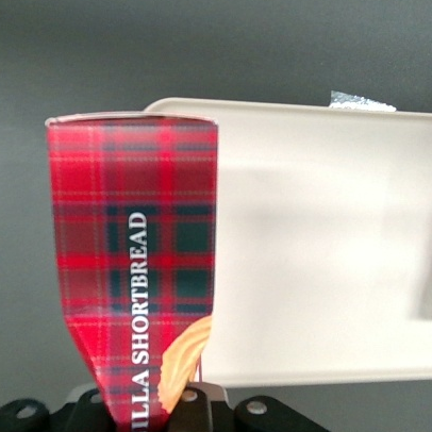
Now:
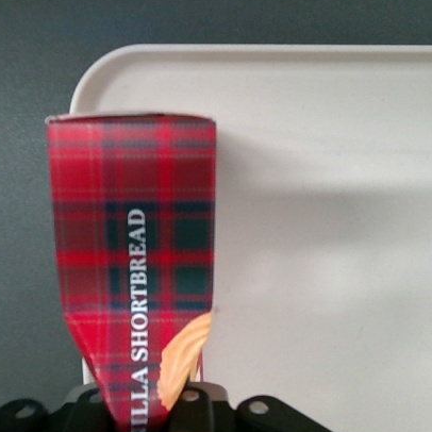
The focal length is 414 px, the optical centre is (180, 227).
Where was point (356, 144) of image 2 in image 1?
[286, 154]
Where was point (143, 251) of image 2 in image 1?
moved
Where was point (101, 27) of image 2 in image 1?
[150, 83]
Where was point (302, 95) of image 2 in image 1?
[257, 126]
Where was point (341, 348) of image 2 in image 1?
[274, 269]
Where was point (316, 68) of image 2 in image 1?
[265, 112]
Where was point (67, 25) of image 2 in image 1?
[132, 80]
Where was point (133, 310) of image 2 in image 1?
moved
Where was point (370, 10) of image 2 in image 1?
[295, 83]
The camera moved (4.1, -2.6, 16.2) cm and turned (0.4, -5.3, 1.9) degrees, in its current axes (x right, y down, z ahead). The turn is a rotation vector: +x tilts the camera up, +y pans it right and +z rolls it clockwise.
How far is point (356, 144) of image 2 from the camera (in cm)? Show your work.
In image 1: (286, 154)
Lens distortion: small
With the camera's turn undone = (286, 154) rotated by (-0.4, 5.3, -1.9) degrees = (325, 151)
Shift in x = 325 - 356 = -31 px
Pixels from centre = 325 - 180 = 145 px
Depth = (focal length * move right - pixels from centre * move ahead) / shift = (414 * 4.1 - 145 * 16.2) / (-31) = (1697.4 - 2349) / (-31) = -651.6 / (-31) = 21.0 cm
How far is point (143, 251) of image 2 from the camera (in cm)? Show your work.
In image 1: it moved, so can't triangulate
Depth by eye ~ 10.6 cm
